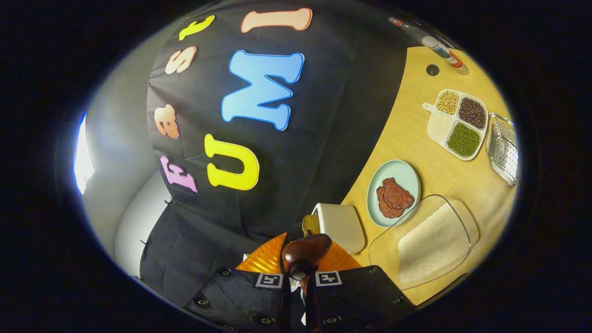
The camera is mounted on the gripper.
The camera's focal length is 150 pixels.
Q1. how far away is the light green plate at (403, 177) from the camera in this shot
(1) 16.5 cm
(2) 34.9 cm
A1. 2

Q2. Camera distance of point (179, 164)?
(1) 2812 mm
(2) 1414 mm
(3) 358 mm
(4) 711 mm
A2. 4

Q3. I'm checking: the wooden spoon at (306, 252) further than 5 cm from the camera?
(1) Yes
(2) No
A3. 1

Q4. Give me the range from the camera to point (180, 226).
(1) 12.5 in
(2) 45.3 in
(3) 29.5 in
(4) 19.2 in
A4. 3

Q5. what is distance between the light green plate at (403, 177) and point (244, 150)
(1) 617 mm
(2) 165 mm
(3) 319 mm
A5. 1

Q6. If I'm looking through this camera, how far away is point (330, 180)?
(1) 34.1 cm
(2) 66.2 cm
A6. 2

